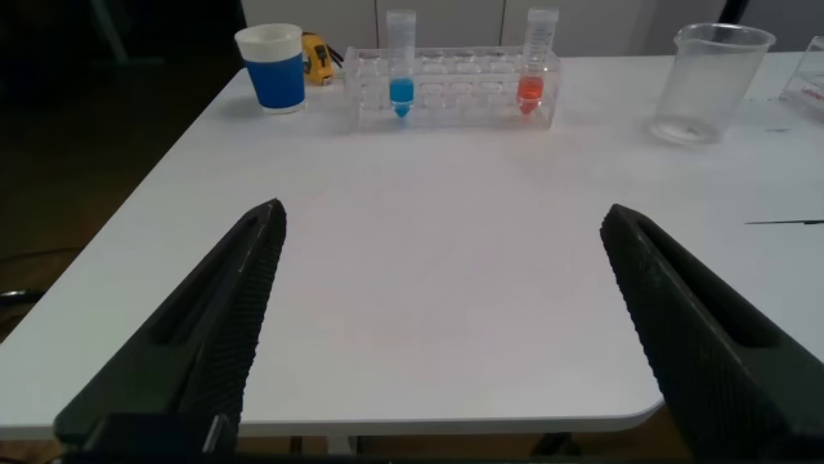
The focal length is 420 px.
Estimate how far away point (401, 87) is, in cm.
46.0
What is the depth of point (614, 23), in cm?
107.9
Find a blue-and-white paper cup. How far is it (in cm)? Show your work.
Pixel: (271, 44)
Endpoints: (268, 25), (271, 112)
Span in the image = sqrt((271 - 268)^2 + (112 - 25)^2) = 87 px
True span ≈ 10.6 cm
Depth = focal length * true span / span in the image = 420 * 10.6 / 87 = 51.2 cm
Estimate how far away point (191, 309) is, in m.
0.08
